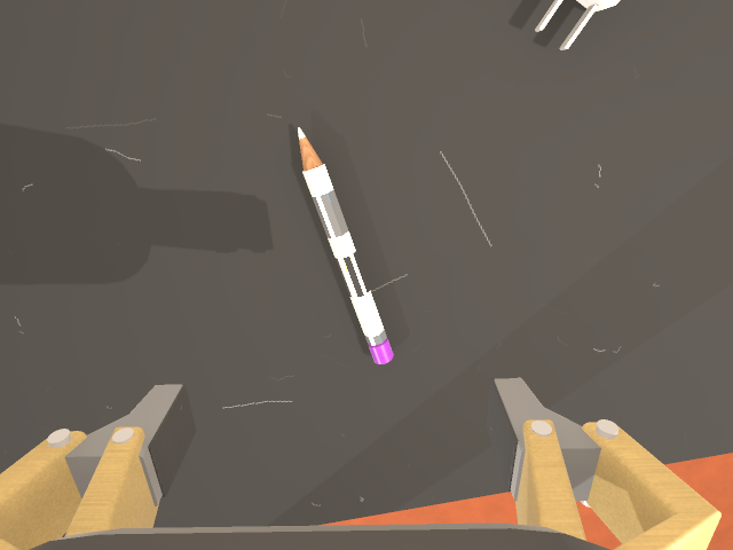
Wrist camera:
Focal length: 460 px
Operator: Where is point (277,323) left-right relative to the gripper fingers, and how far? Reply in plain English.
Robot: Compared with the fingertips, point (277,323) sits off to the side by 40 mm left.
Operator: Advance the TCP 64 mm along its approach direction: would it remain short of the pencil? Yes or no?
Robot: yes
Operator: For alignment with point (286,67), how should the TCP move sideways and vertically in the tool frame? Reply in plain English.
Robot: For the TCP to aim directly at point (286,67), the required in-plane correction is 27 mm left and 87 mm up.
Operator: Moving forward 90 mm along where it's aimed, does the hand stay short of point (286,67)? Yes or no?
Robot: yes
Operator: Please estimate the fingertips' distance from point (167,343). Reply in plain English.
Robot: Distance from the claw tips to point (167,343) is estimated at 158 mm.
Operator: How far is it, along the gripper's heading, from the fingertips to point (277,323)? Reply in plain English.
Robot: Depth-wise, along the approach, point (277,323) lies in front of the fingers by 108 mm.
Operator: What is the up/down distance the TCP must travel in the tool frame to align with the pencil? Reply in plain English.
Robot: Aligning the fingers with the pencil, as seen in the wrist camera, takes a vertical move of 7 mm up.
